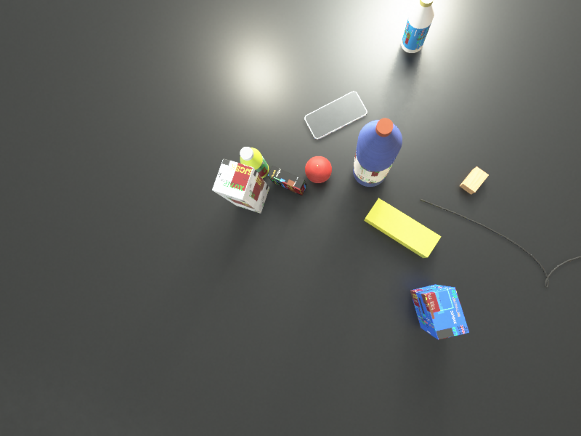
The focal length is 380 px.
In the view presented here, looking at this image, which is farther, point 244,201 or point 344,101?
point 344,101

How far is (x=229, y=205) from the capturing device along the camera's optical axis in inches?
40.17

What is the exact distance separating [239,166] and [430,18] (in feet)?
1.879

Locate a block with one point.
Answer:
[473,180]

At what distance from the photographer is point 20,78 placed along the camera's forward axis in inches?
45.52

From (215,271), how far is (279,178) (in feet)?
0.996

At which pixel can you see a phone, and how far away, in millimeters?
(335, 115), 1010 millimeters

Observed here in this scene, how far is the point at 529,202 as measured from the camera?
36.54 inches

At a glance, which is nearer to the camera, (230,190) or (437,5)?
(230,190)

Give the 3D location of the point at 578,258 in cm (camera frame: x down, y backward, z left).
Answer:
(9.6, -89.4, -68.5)

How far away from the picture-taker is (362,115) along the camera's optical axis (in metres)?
1.001

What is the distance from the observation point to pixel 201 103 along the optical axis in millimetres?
1071

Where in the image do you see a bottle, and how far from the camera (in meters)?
(417, 25), 0.904 meters

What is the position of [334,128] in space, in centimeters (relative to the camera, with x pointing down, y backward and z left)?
(-23.8, -100.5, -11.7)

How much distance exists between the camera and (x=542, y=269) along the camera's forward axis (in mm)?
901

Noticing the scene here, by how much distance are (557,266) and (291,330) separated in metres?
0.659

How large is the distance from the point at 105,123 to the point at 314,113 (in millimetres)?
612

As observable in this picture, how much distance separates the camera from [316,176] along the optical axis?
3.102 feet

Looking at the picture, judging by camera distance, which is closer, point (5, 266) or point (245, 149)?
point (245, 149)

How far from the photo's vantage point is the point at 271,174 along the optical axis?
94.1 centimetres
